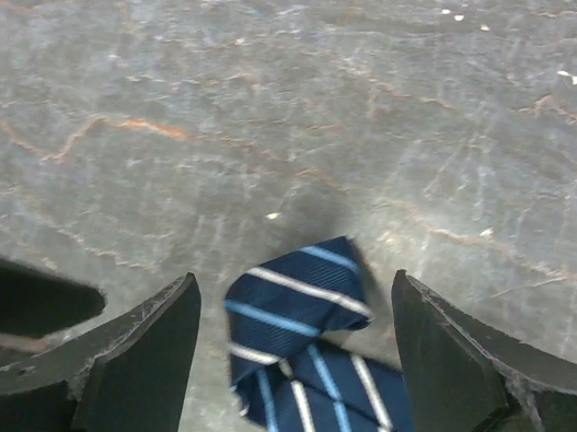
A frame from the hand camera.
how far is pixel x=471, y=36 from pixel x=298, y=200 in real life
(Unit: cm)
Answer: I get 11.3 cm.
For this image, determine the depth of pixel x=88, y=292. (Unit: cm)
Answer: Maybe 20.5 cm.
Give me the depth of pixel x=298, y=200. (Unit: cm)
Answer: 24.5 cm or so.
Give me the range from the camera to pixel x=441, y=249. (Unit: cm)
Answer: Approximately 21.1 cm.
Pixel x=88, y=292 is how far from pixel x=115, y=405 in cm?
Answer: About 13.4 cm.
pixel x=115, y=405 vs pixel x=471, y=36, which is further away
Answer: Pixel x=471, y=36 sits farther back.
